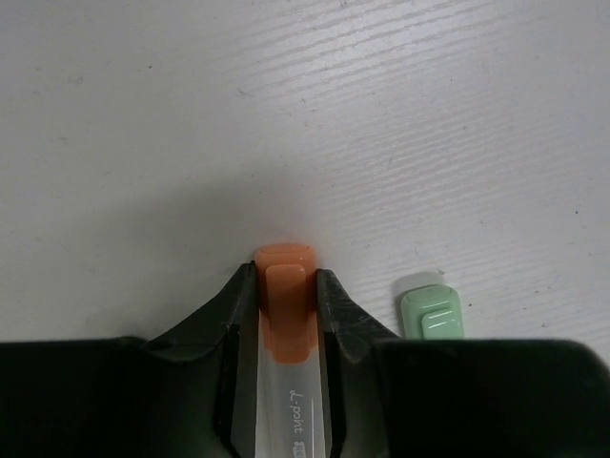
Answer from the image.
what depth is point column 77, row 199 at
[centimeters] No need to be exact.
~14 cm.
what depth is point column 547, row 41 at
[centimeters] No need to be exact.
~13 cm.
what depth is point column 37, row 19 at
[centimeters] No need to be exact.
~13 cm.
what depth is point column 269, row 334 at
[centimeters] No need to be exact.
~14 cm.
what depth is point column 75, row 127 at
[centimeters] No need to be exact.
~13 cm.
